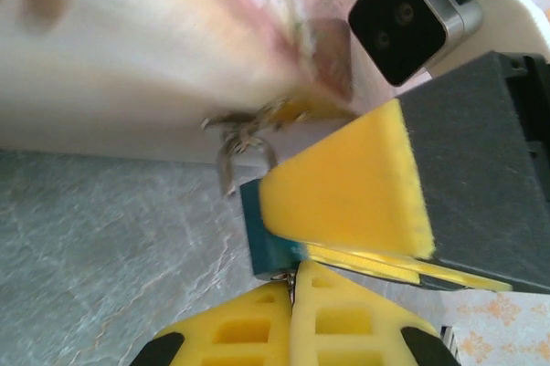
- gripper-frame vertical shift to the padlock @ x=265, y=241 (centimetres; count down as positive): -1.4
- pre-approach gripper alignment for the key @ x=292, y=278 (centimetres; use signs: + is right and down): 0.0, -0.7
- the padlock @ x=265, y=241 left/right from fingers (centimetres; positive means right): -0.7
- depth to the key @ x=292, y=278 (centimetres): 8.7
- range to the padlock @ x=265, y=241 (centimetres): 8.9
